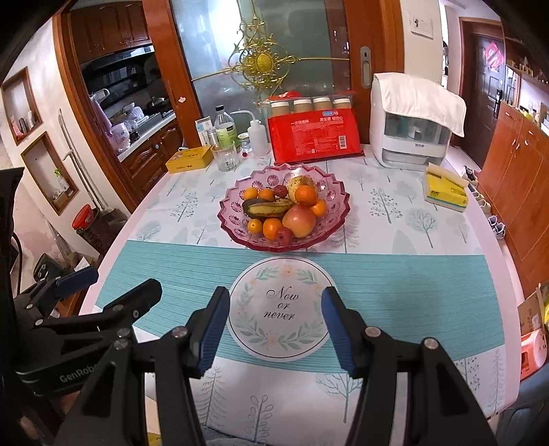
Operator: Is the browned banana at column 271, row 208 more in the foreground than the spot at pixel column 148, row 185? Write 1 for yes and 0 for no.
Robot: 1
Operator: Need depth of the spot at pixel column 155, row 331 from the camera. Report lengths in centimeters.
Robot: 34.2 centimeters or so.
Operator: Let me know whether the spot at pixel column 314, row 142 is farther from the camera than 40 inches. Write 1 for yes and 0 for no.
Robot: 0
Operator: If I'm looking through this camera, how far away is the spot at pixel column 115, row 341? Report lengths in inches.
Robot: It's roughly 2.4 inches from the lens.
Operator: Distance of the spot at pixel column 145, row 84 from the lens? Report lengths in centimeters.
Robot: Roughly 158.1 centimeters from the viewpoint.
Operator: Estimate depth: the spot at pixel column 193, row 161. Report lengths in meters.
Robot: Depth: 0.708 meters.
